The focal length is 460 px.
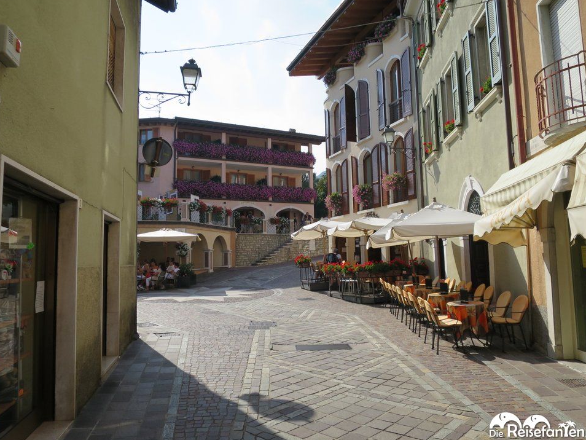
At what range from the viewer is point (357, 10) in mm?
19983

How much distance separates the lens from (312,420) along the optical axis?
4.54 m

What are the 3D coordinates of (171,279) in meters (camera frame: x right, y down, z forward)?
(-5.41, 2.67, 20.54)

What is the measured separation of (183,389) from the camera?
5.66 meters

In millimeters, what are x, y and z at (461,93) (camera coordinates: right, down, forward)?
(4087, -3075, 11048)

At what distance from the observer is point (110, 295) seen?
7.12 m

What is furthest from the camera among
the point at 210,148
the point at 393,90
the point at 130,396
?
the point at 210,148

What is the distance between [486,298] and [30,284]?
7698 mm

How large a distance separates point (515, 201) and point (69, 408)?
234 inches

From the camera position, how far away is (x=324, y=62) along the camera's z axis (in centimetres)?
2525

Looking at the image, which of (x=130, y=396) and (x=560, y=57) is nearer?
(x=130, y=396)

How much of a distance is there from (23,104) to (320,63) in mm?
23600

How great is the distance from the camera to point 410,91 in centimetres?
1744

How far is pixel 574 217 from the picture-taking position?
15.4ft

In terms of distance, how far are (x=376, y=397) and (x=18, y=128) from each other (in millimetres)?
4354

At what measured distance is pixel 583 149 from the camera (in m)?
5.29

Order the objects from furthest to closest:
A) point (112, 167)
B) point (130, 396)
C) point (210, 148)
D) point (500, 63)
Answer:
point (210, 148)
point (500, 63)
point (112, 167)
point (130, 396)

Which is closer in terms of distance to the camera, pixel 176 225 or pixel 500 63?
pixel 500 63

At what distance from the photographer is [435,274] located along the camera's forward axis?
14.8 metres

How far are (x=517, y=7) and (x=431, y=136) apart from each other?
7.27 m

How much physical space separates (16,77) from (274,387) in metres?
4.26

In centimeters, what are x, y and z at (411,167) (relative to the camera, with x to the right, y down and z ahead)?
(455, -202, 1759)

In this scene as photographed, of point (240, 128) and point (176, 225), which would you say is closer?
point (176, 225)
